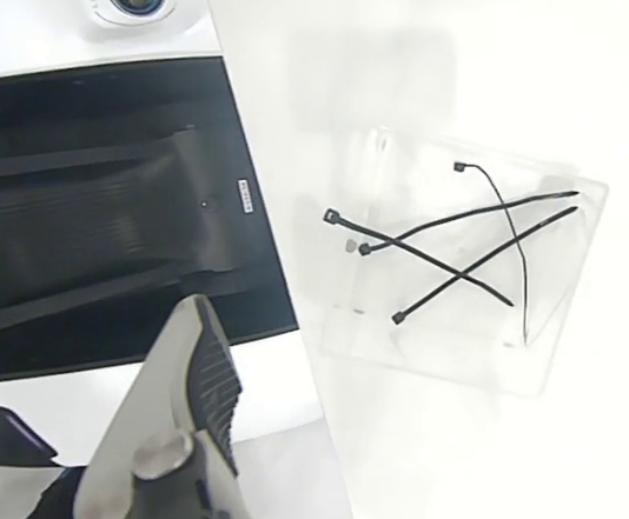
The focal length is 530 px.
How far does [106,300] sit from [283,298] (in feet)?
0.640

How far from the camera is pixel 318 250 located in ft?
0.810

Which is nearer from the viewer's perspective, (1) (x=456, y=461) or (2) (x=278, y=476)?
(1) (x=456, y=461)

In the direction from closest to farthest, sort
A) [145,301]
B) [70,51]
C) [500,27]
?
[500,27] → [70,51] → [145,301]

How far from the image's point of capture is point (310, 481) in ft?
3.566

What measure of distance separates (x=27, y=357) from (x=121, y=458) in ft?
2.163

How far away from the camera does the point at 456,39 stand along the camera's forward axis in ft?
0.682

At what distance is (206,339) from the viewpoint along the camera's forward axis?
0.118 metres

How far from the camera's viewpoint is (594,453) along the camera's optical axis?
23.9cm

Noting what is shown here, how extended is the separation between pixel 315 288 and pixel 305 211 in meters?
0.036

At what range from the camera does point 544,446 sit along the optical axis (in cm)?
24.5

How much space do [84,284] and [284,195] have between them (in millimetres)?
487

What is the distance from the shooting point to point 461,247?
0.230 metres

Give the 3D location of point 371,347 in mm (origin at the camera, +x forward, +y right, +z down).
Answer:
(254, 30, 42)

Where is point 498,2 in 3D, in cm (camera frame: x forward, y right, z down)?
(20.0, 7.4, -10.5)

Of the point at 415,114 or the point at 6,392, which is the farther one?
the point at 6,392

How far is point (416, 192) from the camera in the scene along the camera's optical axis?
0.750 ft
